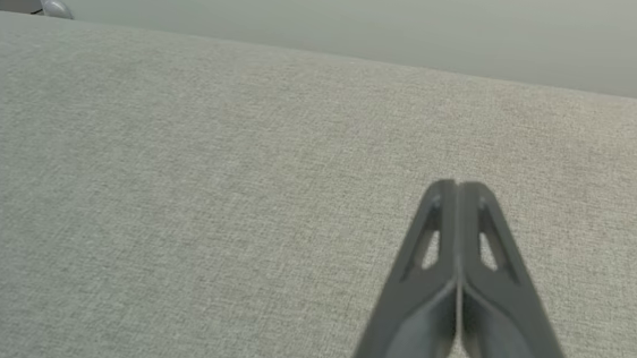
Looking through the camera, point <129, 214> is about 30.6cm away.
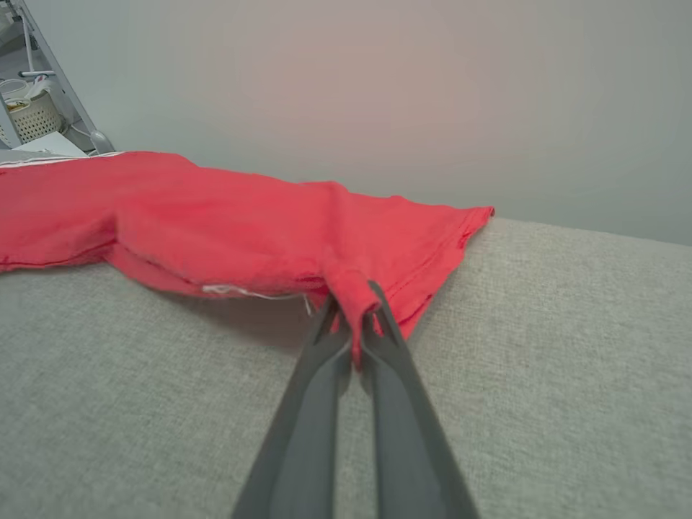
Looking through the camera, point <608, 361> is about 15.2cm away.
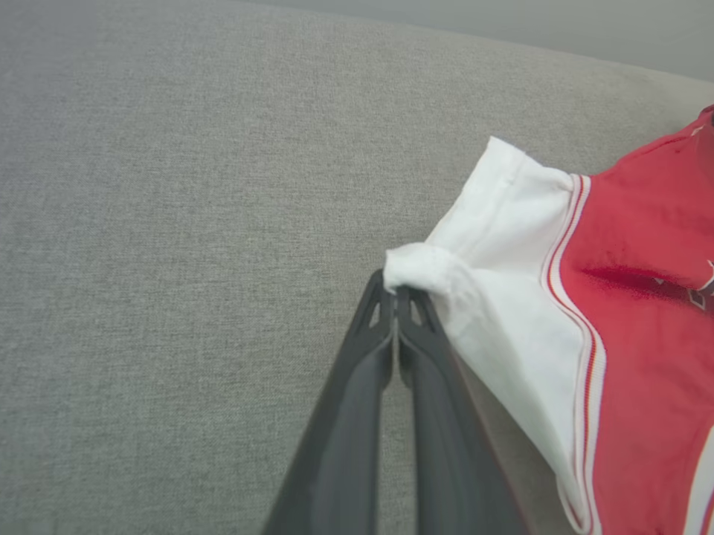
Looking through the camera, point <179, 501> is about 13.2cm away.
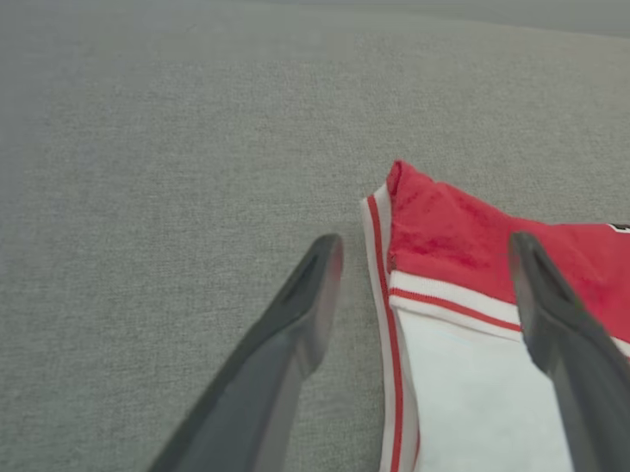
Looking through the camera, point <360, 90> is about 28.1cm away.
